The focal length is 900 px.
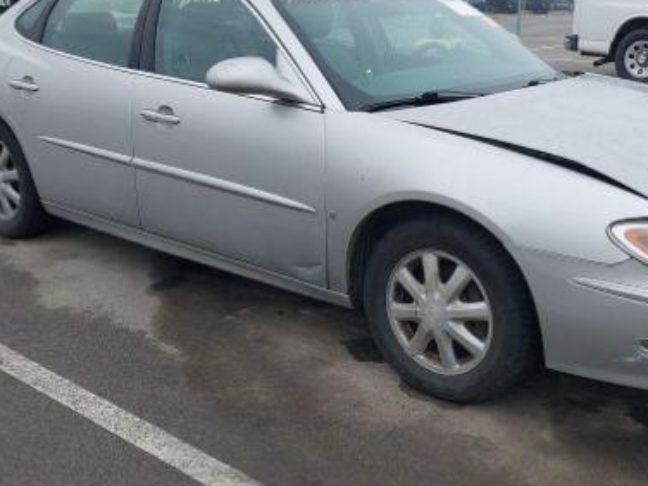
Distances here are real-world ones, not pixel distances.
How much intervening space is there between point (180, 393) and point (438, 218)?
1.20 m

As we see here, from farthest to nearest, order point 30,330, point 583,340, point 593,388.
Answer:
point 30,330 > point 593,388 > point 583,340

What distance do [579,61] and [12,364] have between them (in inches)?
511

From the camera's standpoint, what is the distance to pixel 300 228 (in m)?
3.62

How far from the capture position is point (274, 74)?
3.55 meters

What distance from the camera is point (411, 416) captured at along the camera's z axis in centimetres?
330

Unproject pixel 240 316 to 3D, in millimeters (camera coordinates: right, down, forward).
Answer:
(-385, 339, 4227)

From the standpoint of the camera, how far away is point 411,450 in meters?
3.07

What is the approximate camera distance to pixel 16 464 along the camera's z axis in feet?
9.96

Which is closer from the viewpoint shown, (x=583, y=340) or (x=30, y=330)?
(x=583, y=340)

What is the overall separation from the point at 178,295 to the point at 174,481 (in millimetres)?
1673

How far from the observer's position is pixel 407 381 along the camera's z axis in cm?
345

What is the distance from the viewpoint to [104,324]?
164 inches

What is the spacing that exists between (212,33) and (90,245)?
1768mm

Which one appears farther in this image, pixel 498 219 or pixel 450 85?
pixel 450 85

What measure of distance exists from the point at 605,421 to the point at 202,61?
227 centimetres

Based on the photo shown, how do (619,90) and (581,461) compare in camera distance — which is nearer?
(581,461)

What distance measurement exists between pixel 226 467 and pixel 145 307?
1.53m

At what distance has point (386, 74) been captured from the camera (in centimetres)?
376

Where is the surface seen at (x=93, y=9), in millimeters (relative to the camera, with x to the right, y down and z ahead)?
(-1168, -1190, 4659)

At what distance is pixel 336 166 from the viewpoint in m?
3.43

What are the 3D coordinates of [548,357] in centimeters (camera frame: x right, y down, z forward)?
(77, 39, 305)

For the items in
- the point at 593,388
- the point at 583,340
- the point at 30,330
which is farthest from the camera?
the point at 30,330
